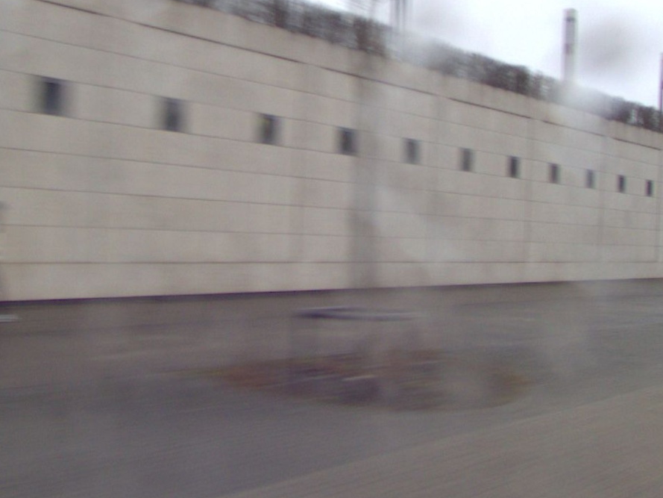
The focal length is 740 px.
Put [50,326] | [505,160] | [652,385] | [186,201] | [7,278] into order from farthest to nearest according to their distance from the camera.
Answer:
[505,160] → [186,201] → [7,278] → [50,326] → [652,385]

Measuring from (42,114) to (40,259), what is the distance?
2.32 metres

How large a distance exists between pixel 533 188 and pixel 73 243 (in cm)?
1498

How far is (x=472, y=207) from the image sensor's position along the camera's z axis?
68.3 ft

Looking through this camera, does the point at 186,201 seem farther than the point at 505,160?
No

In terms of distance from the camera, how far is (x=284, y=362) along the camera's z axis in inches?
312

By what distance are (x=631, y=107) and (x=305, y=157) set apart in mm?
17413

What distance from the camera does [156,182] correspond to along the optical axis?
44.5 feet

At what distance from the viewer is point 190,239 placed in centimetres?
1411

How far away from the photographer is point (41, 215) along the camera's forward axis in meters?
12.0

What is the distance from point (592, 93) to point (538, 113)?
465 cm

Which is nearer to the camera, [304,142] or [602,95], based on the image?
[304,142]

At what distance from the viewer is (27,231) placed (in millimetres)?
11787

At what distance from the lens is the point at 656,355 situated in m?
9.99

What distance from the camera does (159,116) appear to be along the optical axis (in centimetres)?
1348

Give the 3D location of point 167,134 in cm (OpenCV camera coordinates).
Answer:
(-309, -206, 1364)

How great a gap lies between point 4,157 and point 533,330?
28.8 ft

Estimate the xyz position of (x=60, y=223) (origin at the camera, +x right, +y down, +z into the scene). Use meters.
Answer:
(-4.61, -0.42, 12.18)

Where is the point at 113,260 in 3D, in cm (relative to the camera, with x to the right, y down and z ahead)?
(-390, 20, 1290)

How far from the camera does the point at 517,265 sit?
22.5 metres

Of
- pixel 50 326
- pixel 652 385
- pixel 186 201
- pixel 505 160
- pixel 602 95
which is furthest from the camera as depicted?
pixel 602 95

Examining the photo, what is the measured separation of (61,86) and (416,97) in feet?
31.4

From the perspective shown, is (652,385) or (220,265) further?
(220,265)
